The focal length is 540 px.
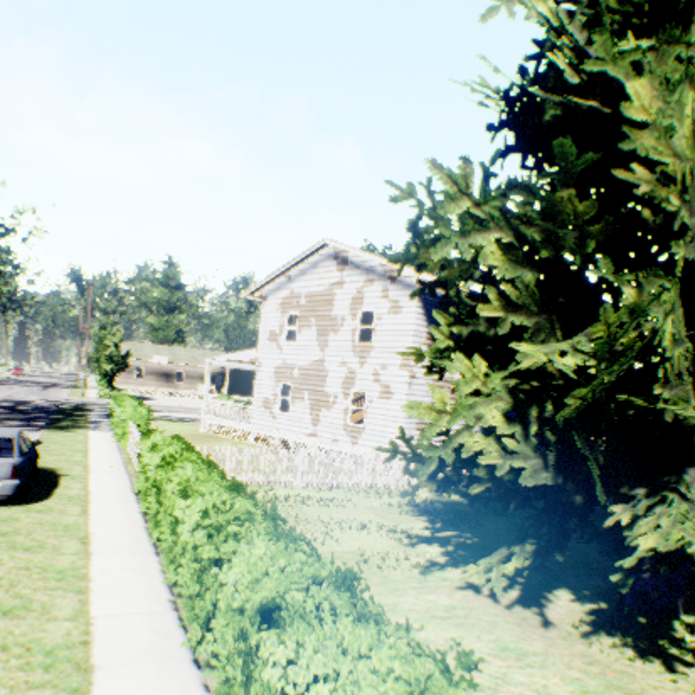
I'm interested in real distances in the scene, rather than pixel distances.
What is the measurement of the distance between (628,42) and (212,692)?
1123cm

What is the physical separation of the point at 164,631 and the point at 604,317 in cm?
669

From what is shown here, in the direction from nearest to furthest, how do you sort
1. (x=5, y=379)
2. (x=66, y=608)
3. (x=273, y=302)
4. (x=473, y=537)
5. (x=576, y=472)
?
(x=66, y=608), (x=576, y=472), (x=473, y=537), (x=273, y=302), (x=5, y=379)

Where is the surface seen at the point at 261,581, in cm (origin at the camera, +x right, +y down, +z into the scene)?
(-77, 211, 454)

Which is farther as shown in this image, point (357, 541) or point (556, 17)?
point (357, 541)

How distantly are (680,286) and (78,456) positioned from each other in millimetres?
18481

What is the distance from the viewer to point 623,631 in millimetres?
8438

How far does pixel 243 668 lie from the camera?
4.26m

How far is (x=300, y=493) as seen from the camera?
651 inches

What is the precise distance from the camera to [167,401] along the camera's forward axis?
5974 centimetres

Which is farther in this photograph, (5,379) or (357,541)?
(5,379)

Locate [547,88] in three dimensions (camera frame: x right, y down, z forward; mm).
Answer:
(3847, -4897, 11491)

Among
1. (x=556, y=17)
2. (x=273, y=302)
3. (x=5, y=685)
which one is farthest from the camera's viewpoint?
(x=273, y=302)

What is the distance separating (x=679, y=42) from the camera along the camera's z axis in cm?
681

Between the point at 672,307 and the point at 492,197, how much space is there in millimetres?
2953

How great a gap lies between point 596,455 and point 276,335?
21.8m

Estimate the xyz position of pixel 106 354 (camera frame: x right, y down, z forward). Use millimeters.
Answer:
(-23819, 953, 52444)

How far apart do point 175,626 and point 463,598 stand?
5.10 m

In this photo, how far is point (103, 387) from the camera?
54.9 m

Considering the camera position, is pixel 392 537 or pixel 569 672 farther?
pixel 392 537

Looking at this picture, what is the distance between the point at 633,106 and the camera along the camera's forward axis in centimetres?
781

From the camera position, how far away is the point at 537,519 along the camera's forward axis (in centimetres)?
1001

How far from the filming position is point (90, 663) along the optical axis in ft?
18.3
